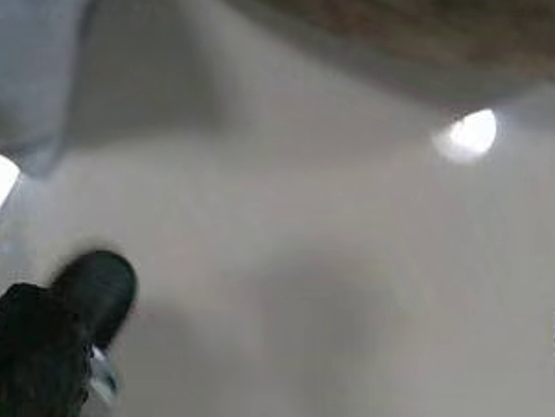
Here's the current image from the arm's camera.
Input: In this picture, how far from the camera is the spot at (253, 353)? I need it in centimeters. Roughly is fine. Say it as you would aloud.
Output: sixty-eight centimetres
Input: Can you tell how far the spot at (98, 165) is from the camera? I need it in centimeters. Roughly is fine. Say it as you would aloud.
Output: sixty-four centimetres
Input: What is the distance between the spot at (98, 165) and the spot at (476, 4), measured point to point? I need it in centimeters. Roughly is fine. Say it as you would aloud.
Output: thirty-four centimetres
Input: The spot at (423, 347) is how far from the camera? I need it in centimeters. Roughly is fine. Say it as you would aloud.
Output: seventy-three centimetres
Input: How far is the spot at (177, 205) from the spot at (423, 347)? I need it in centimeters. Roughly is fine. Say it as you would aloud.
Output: twenty-eight centimetres
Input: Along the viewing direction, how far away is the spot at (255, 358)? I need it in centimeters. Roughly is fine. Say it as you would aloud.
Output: sixty-eight centimetres
